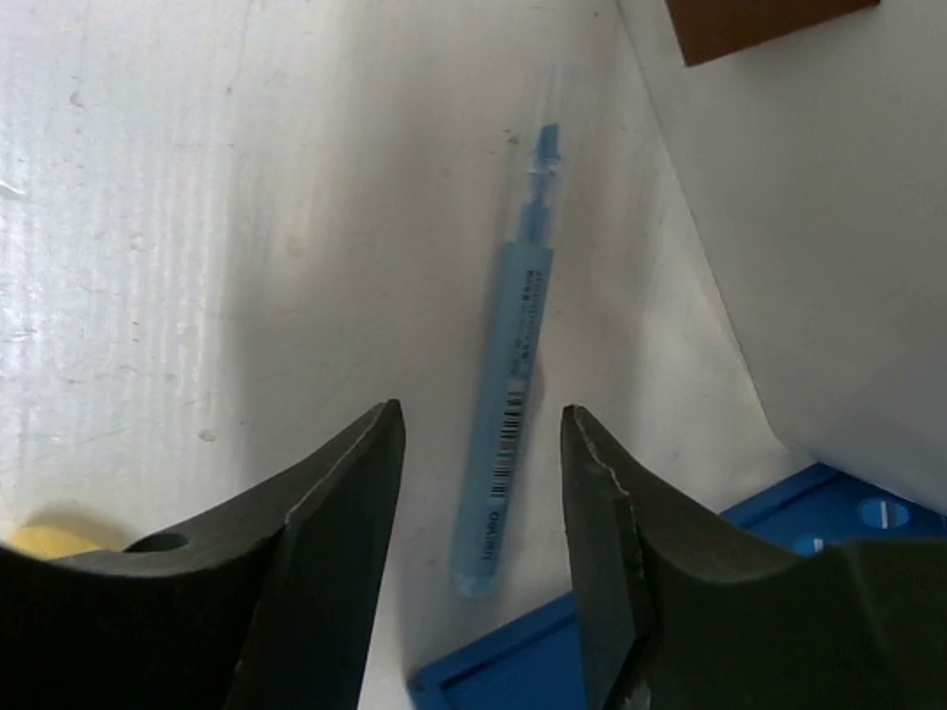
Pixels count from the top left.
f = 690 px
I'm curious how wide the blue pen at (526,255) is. around 0.011m
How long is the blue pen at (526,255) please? around 0.108m
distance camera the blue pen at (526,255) around 0.149m
